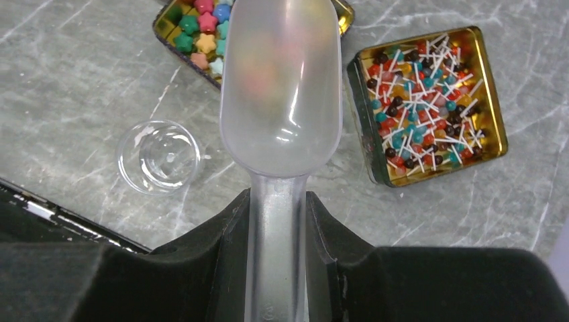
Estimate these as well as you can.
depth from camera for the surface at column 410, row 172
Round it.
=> 39 cm
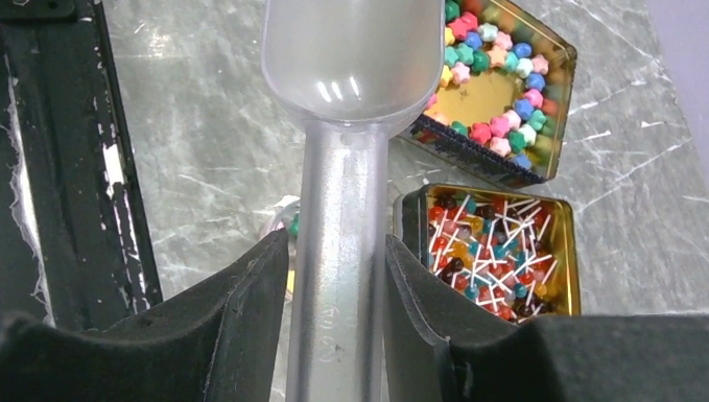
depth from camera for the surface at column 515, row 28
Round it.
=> 50 cm
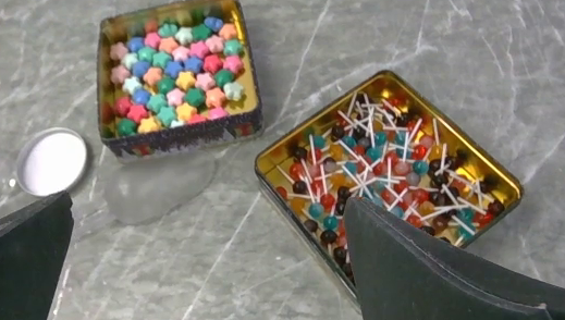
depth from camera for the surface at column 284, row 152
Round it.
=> 48 cm
